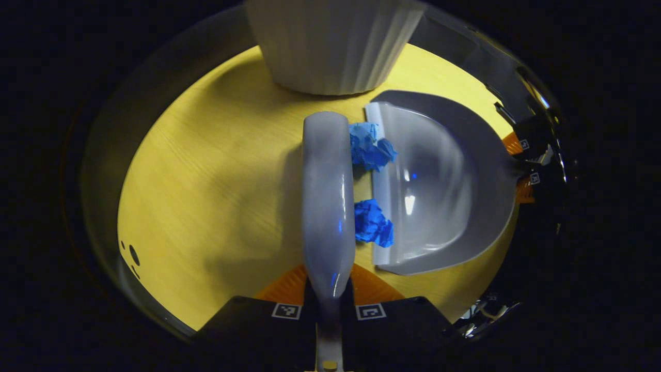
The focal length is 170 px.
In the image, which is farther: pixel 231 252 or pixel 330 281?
pixel 231 252

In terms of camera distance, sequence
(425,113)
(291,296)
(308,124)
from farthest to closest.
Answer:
(425,113) → (308,124) → (291,296)

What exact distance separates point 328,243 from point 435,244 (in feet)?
0.445

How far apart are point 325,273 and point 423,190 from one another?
139mm

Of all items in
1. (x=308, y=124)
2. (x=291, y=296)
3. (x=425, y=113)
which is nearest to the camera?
(x=291, y=296)

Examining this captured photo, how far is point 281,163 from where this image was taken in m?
0.159

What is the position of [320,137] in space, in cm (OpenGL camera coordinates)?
(-0.7, 4.6, -12.4)

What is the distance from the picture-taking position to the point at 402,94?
0.164 meters

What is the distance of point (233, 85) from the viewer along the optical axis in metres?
0.173

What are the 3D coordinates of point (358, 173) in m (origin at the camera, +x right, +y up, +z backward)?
(0.028, 0.018, -0.162)

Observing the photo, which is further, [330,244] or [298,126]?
[298,126]

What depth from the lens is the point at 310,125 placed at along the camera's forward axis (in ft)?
0.414

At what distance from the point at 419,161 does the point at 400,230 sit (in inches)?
3.52

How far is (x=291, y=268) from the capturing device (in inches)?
5.65

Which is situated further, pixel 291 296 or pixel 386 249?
pixel 386 249

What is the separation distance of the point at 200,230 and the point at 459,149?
1.144 feet

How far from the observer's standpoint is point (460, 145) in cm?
17.0

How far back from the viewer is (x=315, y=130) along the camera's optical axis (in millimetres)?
125

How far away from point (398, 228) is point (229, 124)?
237mm

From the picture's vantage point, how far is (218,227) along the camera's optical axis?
14.4cm

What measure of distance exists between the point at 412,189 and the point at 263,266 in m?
0.181

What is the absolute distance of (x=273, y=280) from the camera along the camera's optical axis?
13.9 centimetres

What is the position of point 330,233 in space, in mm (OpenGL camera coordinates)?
(1, -33, -106)
